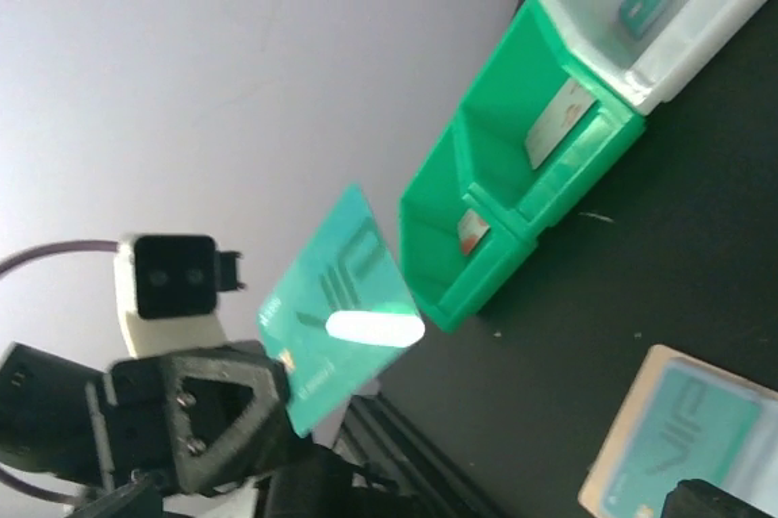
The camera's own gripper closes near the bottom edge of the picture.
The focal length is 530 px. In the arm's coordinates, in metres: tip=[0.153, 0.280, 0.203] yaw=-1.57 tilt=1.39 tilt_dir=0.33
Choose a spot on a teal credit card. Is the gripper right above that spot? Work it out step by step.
Teal credit card: pixel (340, 317)
Spot straight below the gripper: right of the picture
Offset right in the picture ≈ -0.039 m
Offset up in the picture ≈ 0.079 m
Picture right, in the arm's axes = (cos(yaw), sin(yaw)) = (cos(-1.57), sin(-1.57)) = (0.001, -1.000)
Picture up, in the arm's axes = (-sin(yaw), cos(yaw)) = (1.000, 0.001)
Move = offset right * picture right + offset up * picture up = -0.039 * (0.001, -1.000) + 0.079 * (1.000, 0.001) = (0.079, 0.039) m
Goal = tip + move = (0.153, 0.280) + (0.079, 0.039) = (0.232, 0.319) m
Length of the move = sqrt(0.079^2 + 0.039^2) = 0.088 m
Lined up (within 0.02 m)? 0.088 >= 0.02, so no
